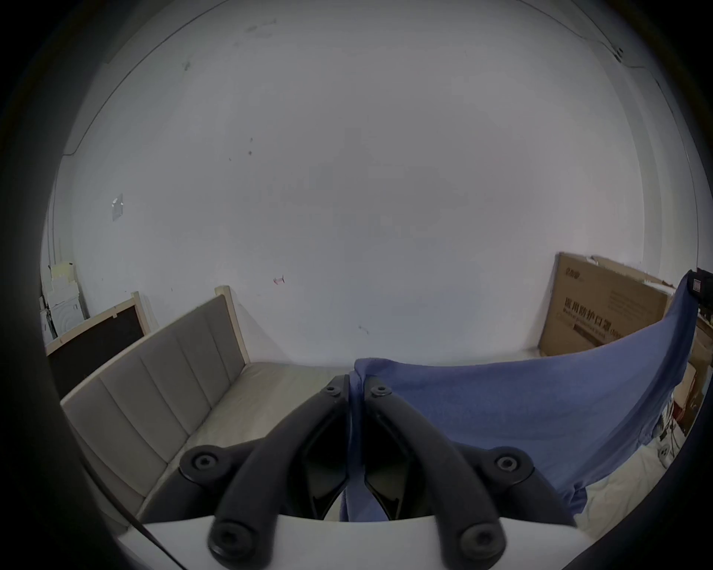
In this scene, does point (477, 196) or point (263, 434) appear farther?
point (477, 196)

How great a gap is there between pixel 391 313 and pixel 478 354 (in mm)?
481

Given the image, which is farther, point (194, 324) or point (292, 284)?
point (292, 284)

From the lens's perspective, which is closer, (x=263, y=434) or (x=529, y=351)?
(x=263, y=434)

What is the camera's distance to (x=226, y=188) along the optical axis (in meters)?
0.724

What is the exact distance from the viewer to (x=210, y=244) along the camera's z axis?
0.798 metres

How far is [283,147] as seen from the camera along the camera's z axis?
667 millimetres

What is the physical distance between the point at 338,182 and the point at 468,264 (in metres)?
0.579

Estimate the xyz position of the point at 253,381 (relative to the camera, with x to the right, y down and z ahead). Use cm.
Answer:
(-44.7, 41.3, 77.6)

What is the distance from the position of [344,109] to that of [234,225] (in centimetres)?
64.0

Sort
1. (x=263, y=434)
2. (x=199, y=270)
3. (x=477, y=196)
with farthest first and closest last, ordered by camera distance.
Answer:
(x=199, y=270)
(x=477, y=196)
(x=263, y=434)

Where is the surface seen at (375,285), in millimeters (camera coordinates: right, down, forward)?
(72, -1, 795)

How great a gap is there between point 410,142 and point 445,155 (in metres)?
0.135

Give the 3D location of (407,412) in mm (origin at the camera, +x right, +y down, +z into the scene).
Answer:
(20, 50, 72)

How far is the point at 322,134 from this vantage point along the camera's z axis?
2.116 ft

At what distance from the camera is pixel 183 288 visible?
2.871 ft

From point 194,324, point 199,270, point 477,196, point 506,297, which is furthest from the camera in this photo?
point 199,270

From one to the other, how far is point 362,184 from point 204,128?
851 millimetres

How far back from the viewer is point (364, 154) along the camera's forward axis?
66.0 centimetres

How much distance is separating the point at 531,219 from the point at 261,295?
47.43 inches

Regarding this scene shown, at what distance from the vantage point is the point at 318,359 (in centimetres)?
90.9

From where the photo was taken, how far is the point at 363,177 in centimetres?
68.6

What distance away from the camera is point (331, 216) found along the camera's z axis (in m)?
0.736
